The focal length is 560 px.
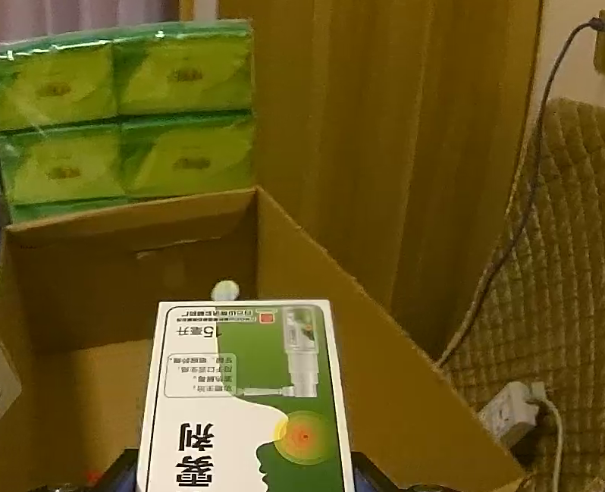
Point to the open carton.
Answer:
(396, 349)

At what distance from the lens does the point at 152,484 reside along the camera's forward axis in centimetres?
11.1

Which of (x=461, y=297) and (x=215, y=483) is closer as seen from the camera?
(x=215, y=483)

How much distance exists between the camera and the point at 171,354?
0.14 metres

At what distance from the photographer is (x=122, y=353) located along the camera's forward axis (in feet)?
1.51

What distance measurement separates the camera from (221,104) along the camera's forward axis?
526 millimetres

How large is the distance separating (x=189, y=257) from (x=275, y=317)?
321mm

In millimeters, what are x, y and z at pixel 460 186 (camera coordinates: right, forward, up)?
(259, 906, 102)

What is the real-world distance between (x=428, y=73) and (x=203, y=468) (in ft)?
2.56

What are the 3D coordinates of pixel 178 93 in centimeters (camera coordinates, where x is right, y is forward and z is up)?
(-11.3, 51.6, 14.6)

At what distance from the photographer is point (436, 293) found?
3.275 feet

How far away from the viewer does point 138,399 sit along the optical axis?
1.358 ft

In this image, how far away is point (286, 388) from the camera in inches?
5.35

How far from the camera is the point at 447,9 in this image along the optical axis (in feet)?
2.50

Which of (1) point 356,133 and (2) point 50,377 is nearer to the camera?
(2) point 50,377

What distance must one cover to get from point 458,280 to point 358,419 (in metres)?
0.69

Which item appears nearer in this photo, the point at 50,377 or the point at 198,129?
the point at 50,377
